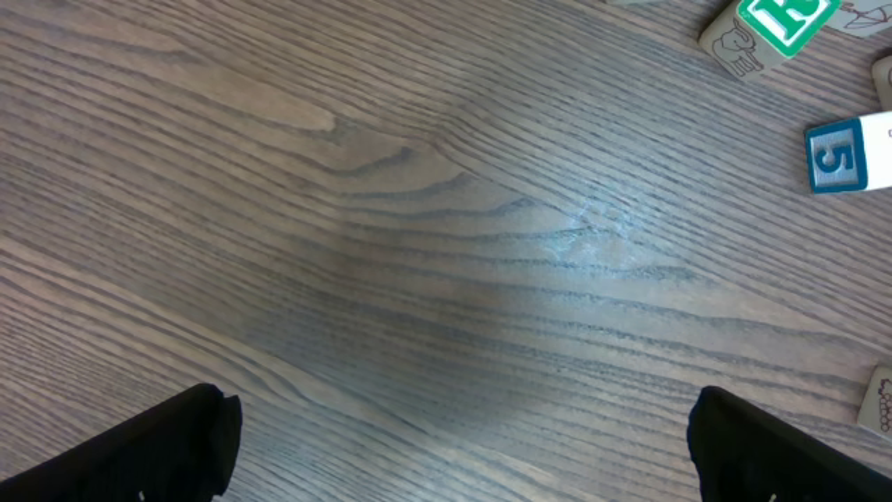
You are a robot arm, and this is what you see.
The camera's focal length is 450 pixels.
Prompt: Compute the lateral displacement of the block @ column 850, row 144 from the center of the fingertips.
Response: right: 0.165 m

Prompt: From the hand camera, give the block @ column 850, row 144's vertical offset from the gripper centerline.
Response: up: 0.031 m

Prompt: If we only count the gripper's forward direction, how far is the block @ column 850, row 144 from the fingertips?
Response: about 0.113 m

